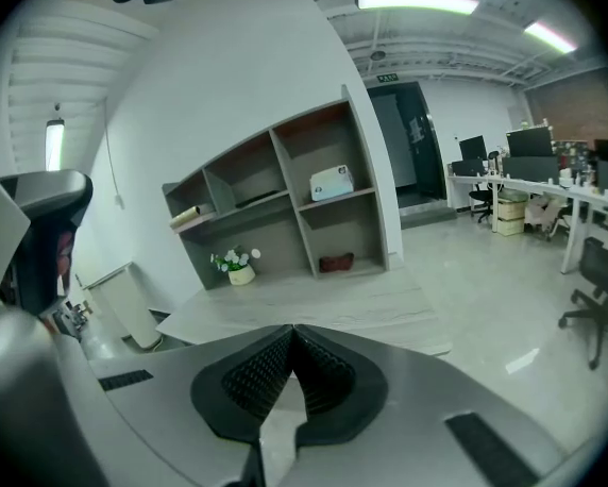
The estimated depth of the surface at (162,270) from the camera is 993 mm.
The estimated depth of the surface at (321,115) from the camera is 415 mm.
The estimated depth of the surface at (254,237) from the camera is 713 mm.
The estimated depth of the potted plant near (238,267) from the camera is 690 mm.
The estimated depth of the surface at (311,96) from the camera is 454 mm.
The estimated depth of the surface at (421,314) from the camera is 299 mm.
